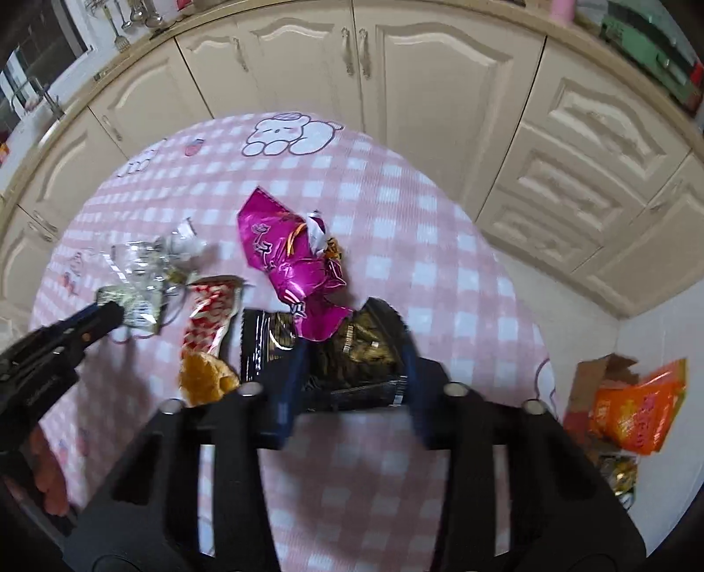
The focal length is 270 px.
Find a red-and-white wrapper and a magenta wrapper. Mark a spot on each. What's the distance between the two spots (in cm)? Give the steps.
Red-and-white wrapper: at (211, 312), depth ~ 13.0 cm
Magenta wrapper: at (286, 260), depth ~ 11.5 cm
Gap across the image ~ 5.4 cm
Depth gap = 13.0 - 11.5 = 1.5 cm
Total distance = sqrt(gap across the image**2 + depth gap**2) = sqrt(5.4**2 + 1.5**2) = 5.6 cm
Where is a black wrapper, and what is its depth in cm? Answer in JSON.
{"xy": [356, 347], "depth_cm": 11.4}
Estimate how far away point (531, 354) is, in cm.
11.5
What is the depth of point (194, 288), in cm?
12.9
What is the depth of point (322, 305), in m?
0.12
